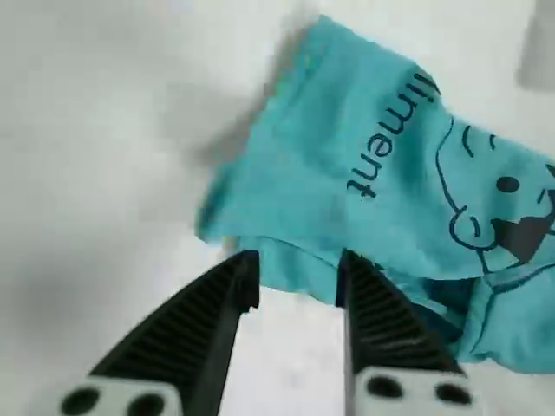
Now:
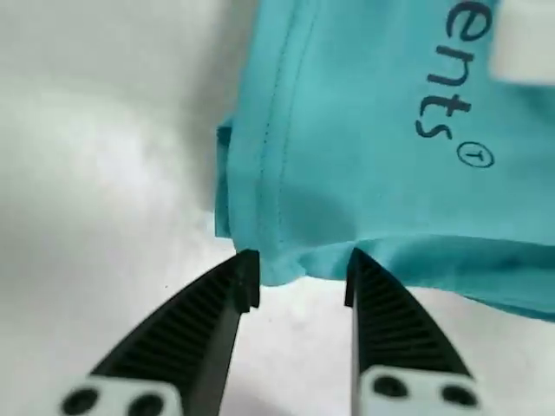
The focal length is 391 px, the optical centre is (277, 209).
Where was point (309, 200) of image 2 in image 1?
[290, 259]
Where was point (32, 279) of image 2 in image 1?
[87, 316]
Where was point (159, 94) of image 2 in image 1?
[203, 188]
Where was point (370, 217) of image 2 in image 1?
[330, 272]
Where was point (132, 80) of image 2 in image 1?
[188, 180]
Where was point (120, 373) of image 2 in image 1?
on the gripper
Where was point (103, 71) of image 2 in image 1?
[173, 174]
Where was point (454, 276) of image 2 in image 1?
hidden
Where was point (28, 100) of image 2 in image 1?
[124, 188]
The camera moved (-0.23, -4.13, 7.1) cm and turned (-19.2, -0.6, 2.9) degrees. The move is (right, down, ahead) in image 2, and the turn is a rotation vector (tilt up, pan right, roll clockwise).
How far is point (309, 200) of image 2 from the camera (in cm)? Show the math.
Match in image 1: (290, 259)
Lens distortion: small
With the camera's turn undone = (290, 259) rotated by (19.2, 0.6, -2.9) degrees = (294, 126)
Shift in y = 126 - 200 = -74 px
Pixels from centre = 126 - 209 = -83 px
Depth = (focal length × move down - pixels from centre × move ahead) / shift = (391 × (-4.13) - (-83) × 7.1) / (-74) = (-1614.83 - (-589.3)) / (-74) = -1025.53 / (-74) = 13.9 cm
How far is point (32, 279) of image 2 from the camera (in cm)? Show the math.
Match in image 1: (87, 316)
Lens distortion: small
With the camera's turn undone = (87, 316) rotated by (19.2, 0.6, -2.9) degrees = (101, 191)
Shift in y = 191 - 279 = -88 px
Pixels from centre = 191 - 209 = -18 px
Depth = (focal length × move down - pixels from centre × move ahead) / shift = (391 × (-4.13) - (-18) × 7.1) / (-88) = (-1614.83 - (-127.8)) / (-88) = -1487.03 / (-88) = 16.9 cm
